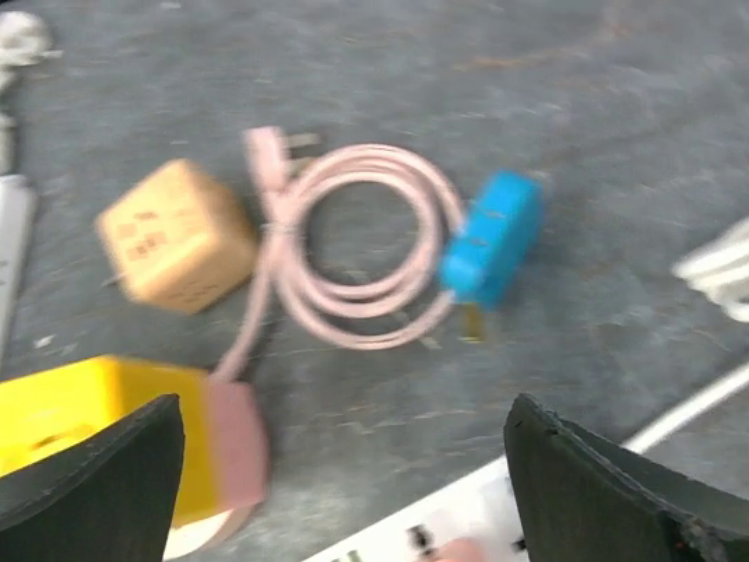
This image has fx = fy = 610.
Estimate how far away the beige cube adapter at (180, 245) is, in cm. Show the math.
Actual size ≈ 7.1 cm
Edges: (137, 185), (218, 298)
Size in the image = √((218 − 137)² + (298 − 185)²) = 139 px
Depth = focal length × actual size ÷ size in the image = 610 × 7.1 ÷ 139 = 31.2 cm
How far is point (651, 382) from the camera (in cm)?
27.2
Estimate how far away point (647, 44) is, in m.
0.291
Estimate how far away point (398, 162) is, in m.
0.318
